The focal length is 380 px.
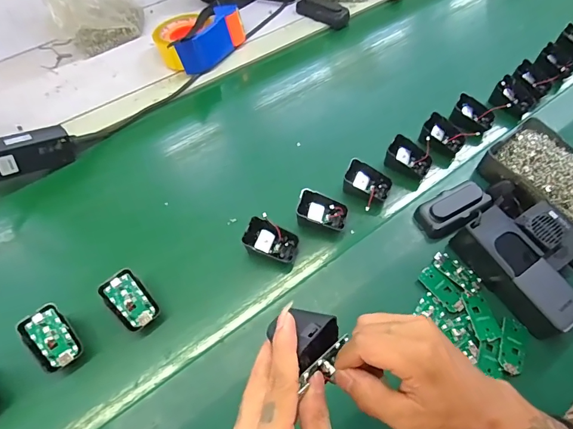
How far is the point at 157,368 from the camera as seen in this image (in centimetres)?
44.2

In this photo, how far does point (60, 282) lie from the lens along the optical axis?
2.062 feet

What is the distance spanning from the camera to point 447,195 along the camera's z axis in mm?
508

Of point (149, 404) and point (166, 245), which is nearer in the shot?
point (149, 404)

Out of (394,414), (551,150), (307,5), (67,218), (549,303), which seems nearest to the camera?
(394,414)

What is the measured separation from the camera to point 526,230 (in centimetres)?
44.1

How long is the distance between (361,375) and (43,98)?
2.327ft

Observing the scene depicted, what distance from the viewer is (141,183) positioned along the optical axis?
2.277 feet

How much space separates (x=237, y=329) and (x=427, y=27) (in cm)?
69.5

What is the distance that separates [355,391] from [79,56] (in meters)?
0.792

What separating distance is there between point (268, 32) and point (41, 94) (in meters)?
0.420

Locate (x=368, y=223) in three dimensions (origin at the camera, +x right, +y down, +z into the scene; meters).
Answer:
(0.116, 0.012, 0.521)

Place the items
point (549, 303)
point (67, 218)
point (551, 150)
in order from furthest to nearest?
point (67, 218)
point (551, 150)
point (549, 303)

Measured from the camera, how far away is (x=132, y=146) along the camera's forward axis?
67.9cm

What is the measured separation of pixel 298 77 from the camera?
70.3 centimetres

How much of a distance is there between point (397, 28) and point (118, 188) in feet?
2.065

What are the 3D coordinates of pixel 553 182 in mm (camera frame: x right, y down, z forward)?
(370, -44, 493)

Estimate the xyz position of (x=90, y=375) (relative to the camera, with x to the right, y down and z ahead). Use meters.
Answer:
(-0.229, 0.190, 0.466)

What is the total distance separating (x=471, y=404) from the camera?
241 mm

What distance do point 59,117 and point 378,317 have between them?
628 millimetres

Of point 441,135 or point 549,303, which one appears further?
point 441,135

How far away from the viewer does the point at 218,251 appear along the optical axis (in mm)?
727

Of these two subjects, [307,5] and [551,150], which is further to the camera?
[307,5]
